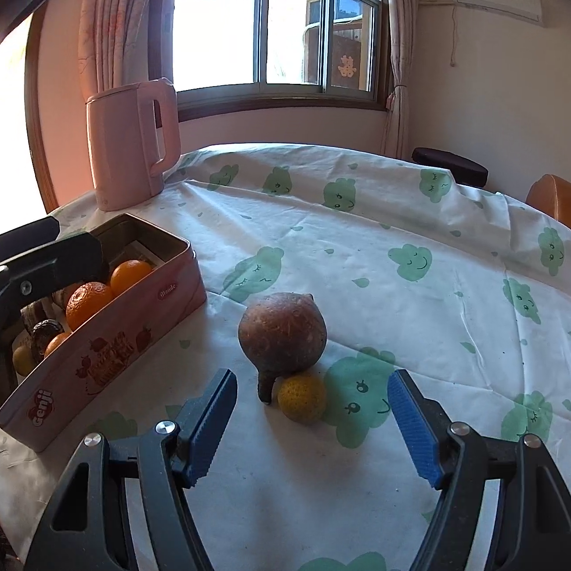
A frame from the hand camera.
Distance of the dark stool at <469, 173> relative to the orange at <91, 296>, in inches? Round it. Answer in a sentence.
The distance separating the orange at <91, 296> and the dark stool at <469, 173> is roughly 79 inches.

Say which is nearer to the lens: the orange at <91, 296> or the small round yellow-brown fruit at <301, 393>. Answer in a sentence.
Looking at the orange at <91, 296> and the small round yellow-brown fruit at <301, 393>, the camera sits closer to the small round yellow-brown fruit.

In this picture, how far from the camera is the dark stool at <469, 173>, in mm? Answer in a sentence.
From where the picture was taken, the dark stool at <469, 173> is about 1456 millimetres away.

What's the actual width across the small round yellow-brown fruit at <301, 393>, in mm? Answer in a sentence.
The span of the small round yellow-brown fruit at <301, 393> from edge to edge is 24 millimetres.

